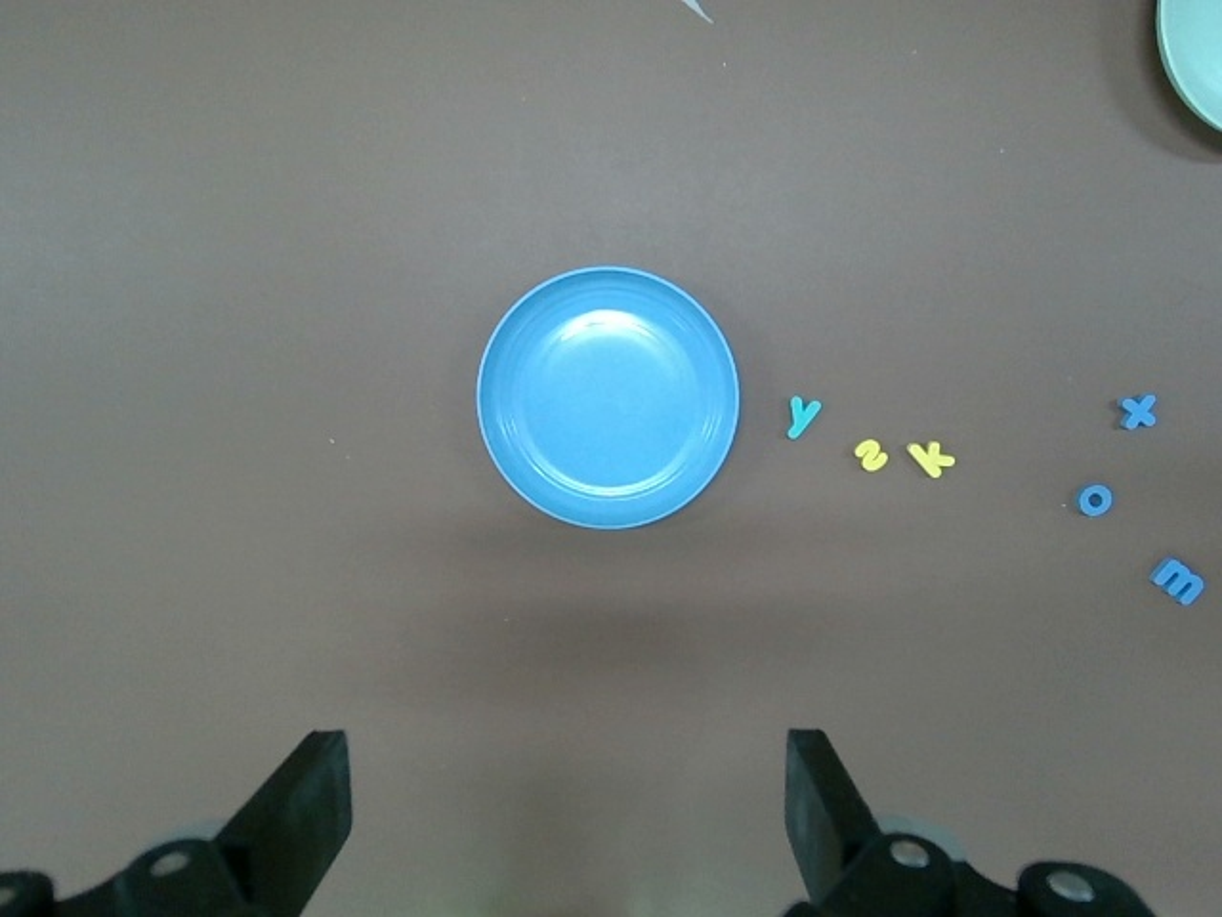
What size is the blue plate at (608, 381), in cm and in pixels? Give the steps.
True span ≈ 19.5 cm
Opposite edges: (608, 268), (608, 528)
Span in the image = 528 - 268 = 260 px
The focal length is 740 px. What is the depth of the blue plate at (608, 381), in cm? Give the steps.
Distance = focal length × true span / span in the image = 740 × 19.5 / 260 = 55.5 cm
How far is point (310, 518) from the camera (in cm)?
60.5
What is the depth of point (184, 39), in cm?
55.0
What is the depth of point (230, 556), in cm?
61.3
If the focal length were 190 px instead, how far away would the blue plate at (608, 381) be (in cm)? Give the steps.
Distance = focal length × true span / span in the image = 190 × 19.5 / 260 = 14.2 cm
